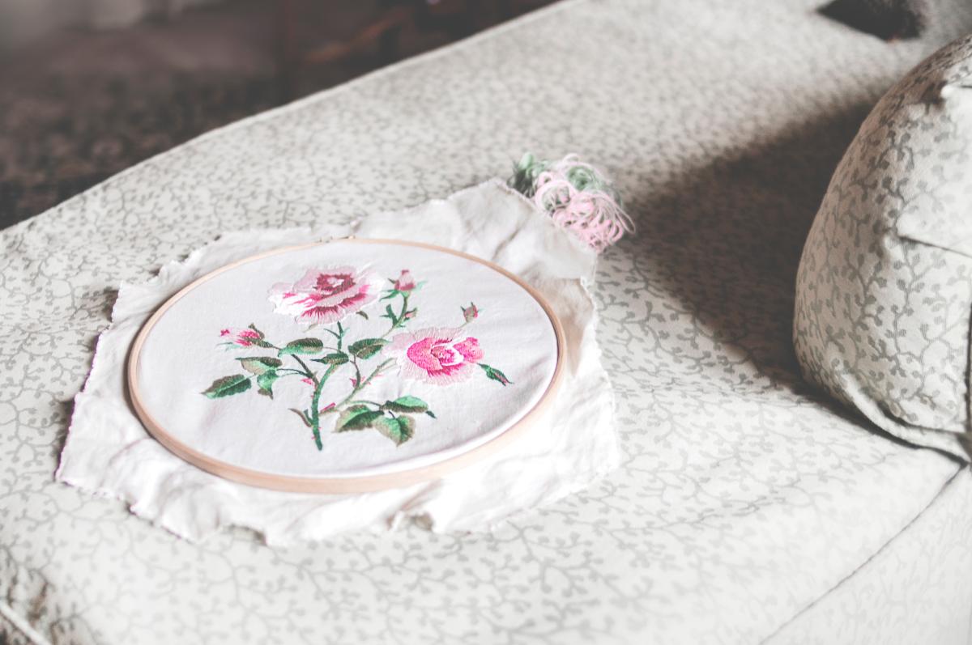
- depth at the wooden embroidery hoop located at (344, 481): 68.6 centimeters
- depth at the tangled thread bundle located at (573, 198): 89.6 centimeters
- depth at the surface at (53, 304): 84.3 centimeters
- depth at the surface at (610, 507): 71.5 centimeters
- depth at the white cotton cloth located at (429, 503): 68.6 centimeters
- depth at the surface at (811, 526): 71.8 centimeters
